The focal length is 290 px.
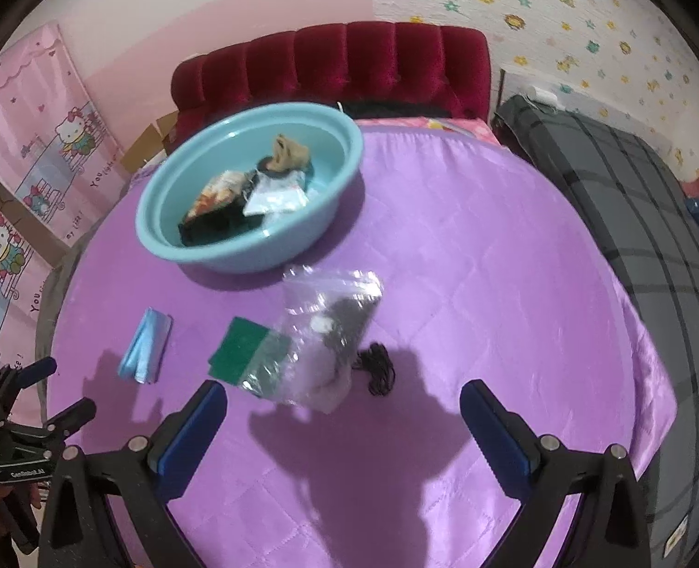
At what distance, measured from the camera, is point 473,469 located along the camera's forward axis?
0.184 meters

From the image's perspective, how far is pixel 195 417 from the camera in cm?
7.6

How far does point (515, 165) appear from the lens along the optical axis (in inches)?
14.00

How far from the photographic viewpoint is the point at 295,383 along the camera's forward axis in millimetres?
243

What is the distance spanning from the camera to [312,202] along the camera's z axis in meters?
0.221

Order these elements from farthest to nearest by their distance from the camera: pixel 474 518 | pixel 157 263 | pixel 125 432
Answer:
pixel 157 263 > pixel 125 432 > pixel 474 518

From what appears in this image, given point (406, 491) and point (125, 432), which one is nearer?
point (406, 491)

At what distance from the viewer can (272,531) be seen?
17.3 centimetres

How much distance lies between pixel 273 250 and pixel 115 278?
300mm

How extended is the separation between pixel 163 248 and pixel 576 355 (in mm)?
414

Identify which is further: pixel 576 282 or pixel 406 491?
pixel 576 282

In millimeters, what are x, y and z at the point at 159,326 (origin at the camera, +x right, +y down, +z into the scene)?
(-212, 44, 264)

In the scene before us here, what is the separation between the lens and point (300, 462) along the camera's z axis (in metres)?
0.207

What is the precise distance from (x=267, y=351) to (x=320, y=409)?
0.069m

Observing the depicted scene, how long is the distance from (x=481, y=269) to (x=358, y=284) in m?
0.132

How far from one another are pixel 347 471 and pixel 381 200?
0.983 ft

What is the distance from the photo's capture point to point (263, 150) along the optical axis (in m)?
0.372

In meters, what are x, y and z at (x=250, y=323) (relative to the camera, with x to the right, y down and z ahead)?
(-0.099, 0.038, 0.270)

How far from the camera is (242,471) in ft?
0.673

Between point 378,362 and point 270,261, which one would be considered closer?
point 378,362

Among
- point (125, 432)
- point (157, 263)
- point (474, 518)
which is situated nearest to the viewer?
point (474, 518)

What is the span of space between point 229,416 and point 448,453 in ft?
0.660

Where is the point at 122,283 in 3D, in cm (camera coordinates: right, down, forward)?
(-33.7, -0.6, 32.4)
